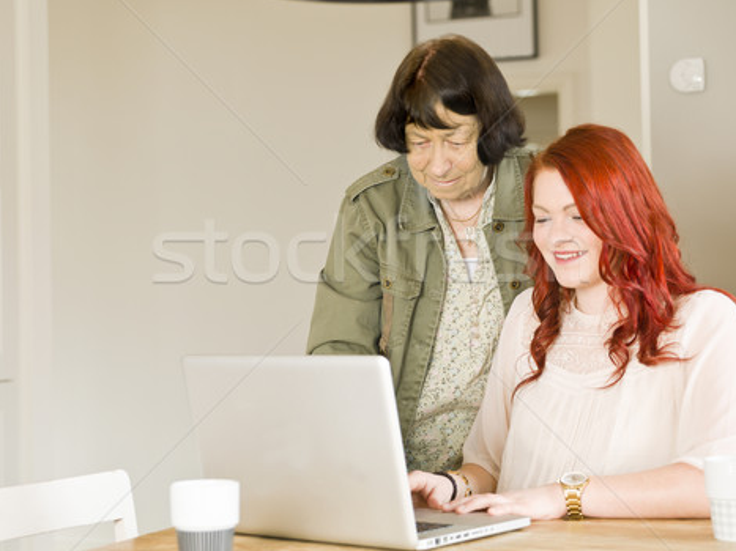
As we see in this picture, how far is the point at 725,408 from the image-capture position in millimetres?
1597

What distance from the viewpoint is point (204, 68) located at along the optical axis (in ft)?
16.3

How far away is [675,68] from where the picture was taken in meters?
2.90

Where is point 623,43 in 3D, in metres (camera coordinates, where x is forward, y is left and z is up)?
(4.35, -1.00, 0.91)

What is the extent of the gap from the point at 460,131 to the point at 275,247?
2754 mm

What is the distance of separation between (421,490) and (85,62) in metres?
3.42

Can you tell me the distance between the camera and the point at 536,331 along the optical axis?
1.85 metres

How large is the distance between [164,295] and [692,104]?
268 centimetres

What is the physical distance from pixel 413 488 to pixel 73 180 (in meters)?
3.34

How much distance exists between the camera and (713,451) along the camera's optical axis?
1570 millimetres

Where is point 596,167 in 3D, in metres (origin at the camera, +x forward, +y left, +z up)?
(1.77, -0.36, 0.17)

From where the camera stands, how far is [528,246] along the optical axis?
6.46 feet

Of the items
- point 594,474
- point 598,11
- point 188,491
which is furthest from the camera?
point 598,11

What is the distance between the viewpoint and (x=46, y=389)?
12.0ft

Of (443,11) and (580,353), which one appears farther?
(443,11)

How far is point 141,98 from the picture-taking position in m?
4.86

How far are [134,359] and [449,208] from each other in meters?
2.85

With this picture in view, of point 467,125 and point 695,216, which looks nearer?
point 467,125

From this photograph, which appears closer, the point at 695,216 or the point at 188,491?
the point at 188,491

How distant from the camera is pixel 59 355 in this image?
4.56 metres

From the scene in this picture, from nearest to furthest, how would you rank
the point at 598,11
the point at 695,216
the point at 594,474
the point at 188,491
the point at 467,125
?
the point at 188,491
the point at 594,474
the point at 467,125
the point at 695,216
the point at 598,11

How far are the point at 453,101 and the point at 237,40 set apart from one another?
9.78ft

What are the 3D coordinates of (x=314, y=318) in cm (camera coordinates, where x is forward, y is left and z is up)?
(235, 11, -9)
